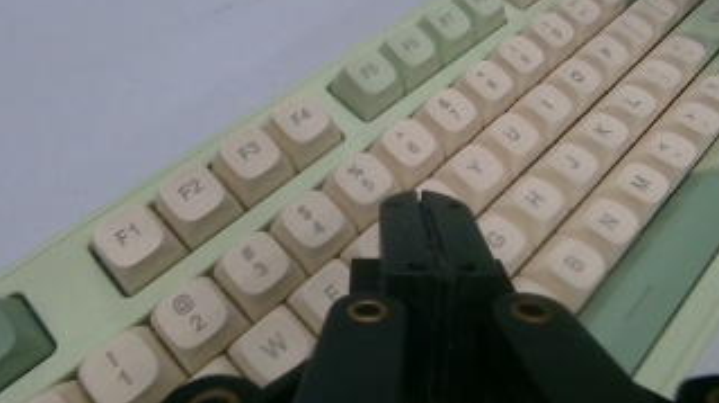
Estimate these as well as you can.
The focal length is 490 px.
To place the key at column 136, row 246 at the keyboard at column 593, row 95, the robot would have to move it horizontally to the right in the image.
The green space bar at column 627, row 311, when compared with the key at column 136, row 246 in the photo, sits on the right.
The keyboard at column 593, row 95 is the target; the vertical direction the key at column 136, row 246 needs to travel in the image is up.
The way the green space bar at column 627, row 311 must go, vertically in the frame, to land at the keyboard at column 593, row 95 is up.
